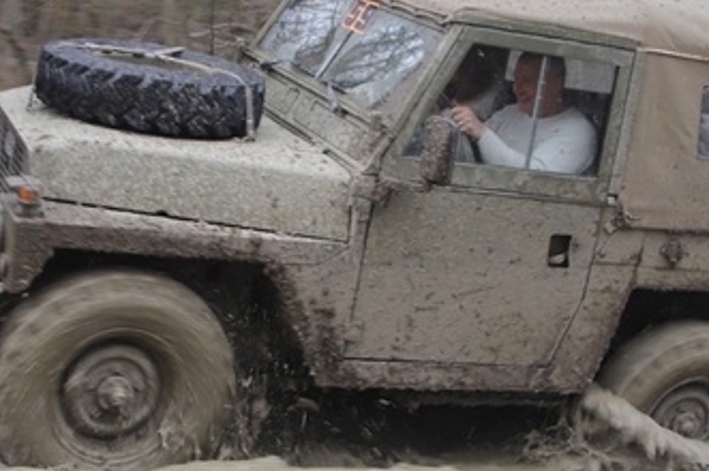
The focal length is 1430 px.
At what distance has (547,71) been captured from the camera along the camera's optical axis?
507 cm

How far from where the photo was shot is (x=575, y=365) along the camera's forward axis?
5372 mm

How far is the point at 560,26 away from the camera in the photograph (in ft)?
16.5

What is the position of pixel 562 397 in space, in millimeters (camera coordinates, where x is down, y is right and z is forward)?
(622, 800, 5476)

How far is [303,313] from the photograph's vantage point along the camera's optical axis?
4799 mm

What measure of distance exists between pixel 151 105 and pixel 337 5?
3.89 ft

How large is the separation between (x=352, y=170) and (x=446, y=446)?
149 centimetres

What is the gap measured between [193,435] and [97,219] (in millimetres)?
782

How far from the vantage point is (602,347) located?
5.40 meters

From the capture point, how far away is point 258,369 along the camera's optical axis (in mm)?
4981

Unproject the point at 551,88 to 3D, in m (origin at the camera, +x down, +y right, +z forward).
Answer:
(-0.52, 0.71, 5.08)

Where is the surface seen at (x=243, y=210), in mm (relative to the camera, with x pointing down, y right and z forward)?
(-80, -362, 4659)

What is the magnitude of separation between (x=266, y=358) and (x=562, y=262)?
1.12 m

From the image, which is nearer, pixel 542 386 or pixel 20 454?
pixel 20 454

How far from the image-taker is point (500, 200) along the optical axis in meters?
5.01

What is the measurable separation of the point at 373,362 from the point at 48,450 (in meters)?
1.15

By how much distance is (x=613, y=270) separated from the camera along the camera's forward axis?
5263 millimetres

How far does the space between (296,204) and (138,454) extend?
959 mm

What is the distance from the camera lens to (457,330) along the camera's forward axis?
5.07 m
